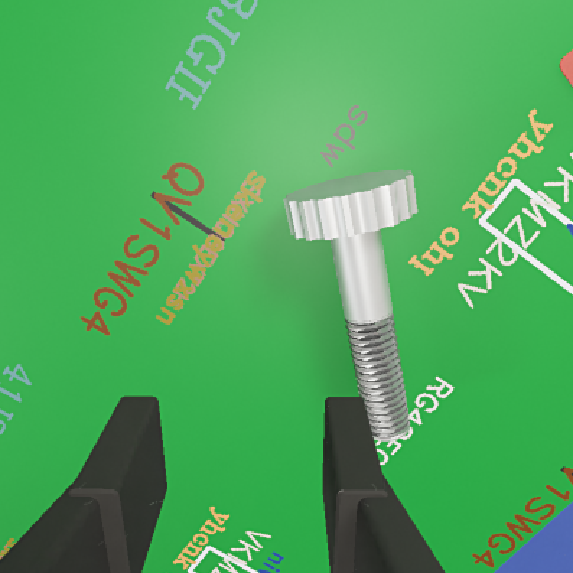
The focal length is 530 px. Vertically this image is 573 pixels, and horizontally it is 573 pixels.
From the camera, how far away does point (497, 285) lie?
0.237 metres

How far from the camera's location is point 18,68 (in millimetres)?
211

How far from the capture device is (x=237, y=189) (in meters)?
0.225

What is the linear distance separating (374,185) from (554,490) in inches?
7.63

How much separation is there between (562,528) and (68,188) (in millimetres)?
1361

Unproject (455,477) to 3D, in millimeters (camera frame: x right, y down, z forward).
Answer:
(86, 97, 268)

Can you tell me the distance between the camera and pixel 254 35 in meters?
0.207

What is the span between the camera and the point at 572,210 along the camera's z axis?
0.226 m

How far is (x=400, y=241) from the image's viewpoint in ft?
0.758

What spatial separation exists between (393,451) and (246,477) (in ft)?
0.248

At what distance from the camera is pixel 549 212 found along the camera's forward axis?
227mm

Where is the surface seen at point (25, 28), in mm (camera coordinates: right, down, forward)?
(-100, -98, 207)

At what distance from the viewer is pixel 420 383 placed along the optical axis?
0.252 meters
